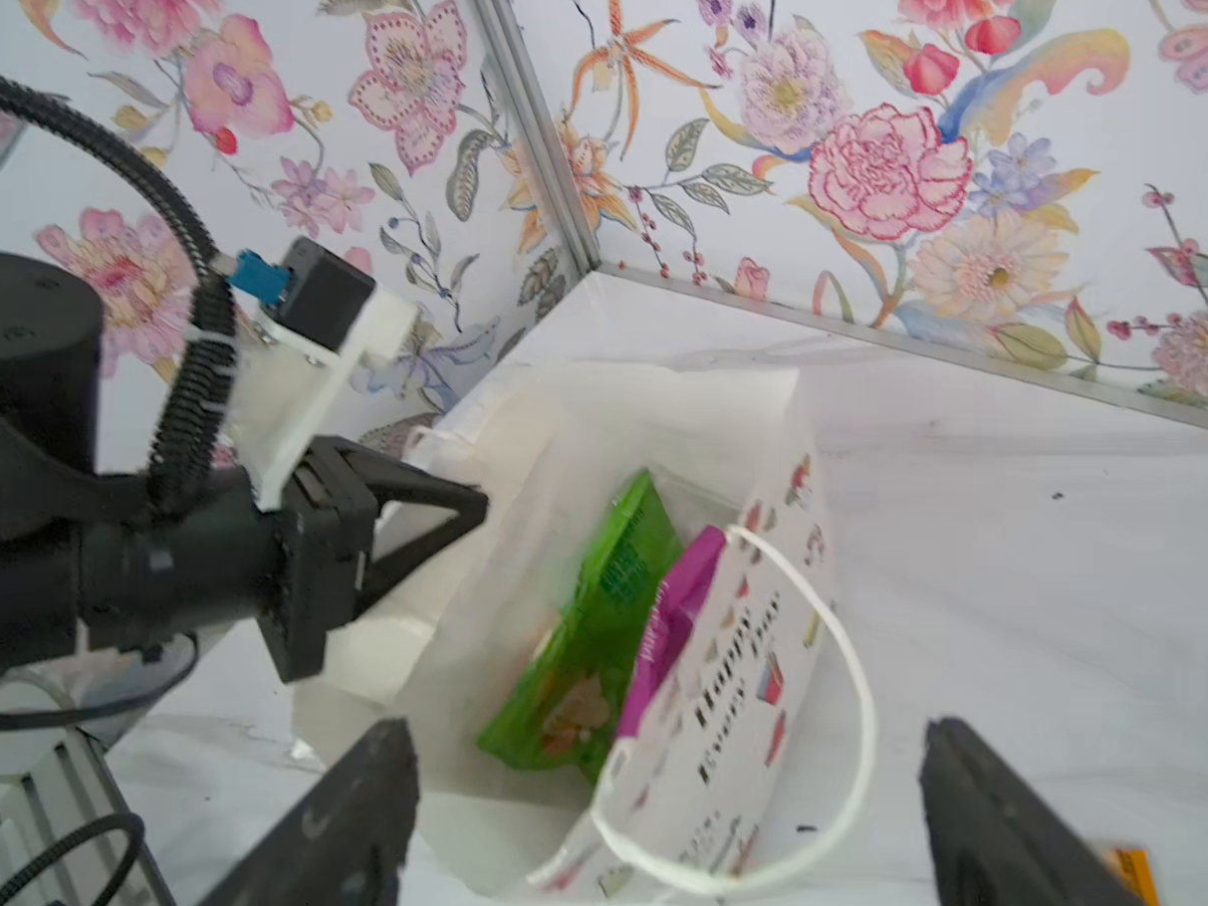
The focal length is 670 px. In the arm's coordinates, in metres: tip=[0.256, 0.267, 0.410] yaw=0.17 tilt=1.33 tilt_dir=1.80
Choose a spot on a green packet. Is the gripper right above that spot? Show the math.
Green packet: at (551, 727)
Going straight down, the gripper lands: below the picture
Offset right in the picture ≈ -0.136 m
Offset up in the picture ≈ 0.130 m
Picture right, in the arm's axes = (cos(yaw), sin(yaw)) = (cos(0.17), sin(0.17)) = (0.986, 0.169)
Picture up, in the arm's axes = (-sin(yaw), cos(yaw)) = (-0.169, 0.986)
Move = offset right · picture right + offset up · picture up = -0.136 · (0.986, 0.169) + 0.130 · (-0.169, 0.986) = (-0.156, 0.105) m
Target = tip + move = (0.256, 0.267) + (-0.156, 0.105) = (0.100, 0.372) m
Length of the move = √((-0.156)² + 0.105²) = 0.188 m
Lined up (within 0.02 m)? 0.188 ≥ 0.02, so no
